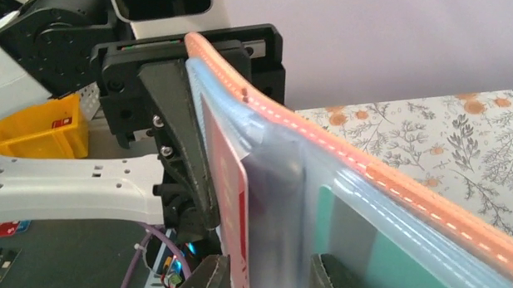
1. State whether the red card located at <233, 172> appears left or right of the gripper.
Left
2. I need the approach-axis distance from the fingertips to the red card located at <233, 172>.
Roughly 0.013 metres
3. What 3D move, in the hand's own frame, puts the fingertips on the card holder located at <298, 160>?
Right by 0.006 metres, up by 0.029 metres and forward by 0.009 metres
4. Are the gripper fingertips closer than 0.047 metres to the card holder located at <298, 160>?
Yes
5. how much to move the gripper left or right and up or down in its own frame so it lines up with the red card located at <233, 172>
Left by 0.012 metres and up by 0.024 metres
